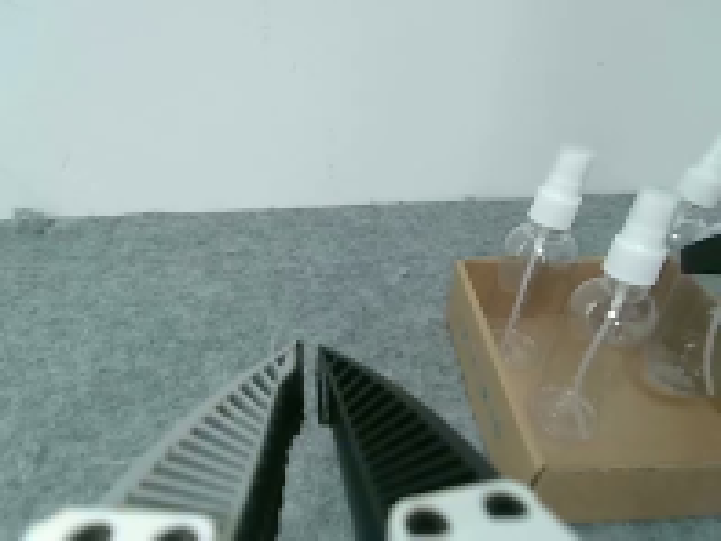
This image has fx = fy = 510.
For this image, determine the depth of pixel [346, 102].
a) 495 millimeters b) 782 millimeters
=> a
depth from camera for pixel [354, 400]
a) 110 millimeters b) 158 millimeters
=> a
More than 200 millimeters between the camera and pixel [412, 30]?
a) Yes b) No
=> a
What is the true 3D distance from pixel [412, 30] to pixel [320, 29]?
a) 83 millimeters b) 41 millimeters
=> a
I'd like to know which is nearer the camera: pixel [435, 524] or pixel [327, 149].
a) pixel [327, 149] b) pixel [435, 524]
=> b
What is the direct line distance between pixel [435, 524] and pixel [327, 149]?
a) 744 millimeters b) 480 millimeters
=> b
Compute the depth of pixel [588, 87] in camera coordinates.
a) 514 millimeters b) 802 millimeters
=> a
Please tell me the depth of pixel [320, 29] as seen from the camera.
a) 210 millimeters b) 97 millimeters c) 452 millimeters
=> c
